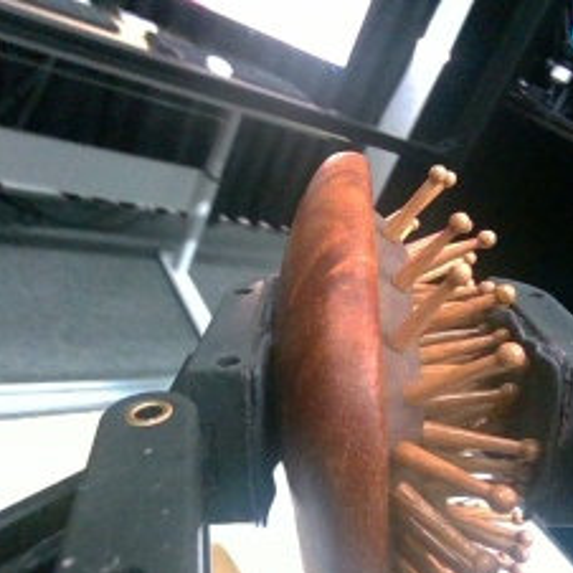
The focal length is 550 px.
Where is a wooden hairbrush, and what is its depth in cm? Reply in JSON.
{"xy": [348, 328], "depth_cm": 7.8}
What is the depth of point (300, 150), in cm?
232.0
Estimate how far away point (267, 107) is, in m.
1.08
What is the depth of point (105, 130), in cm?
162.2
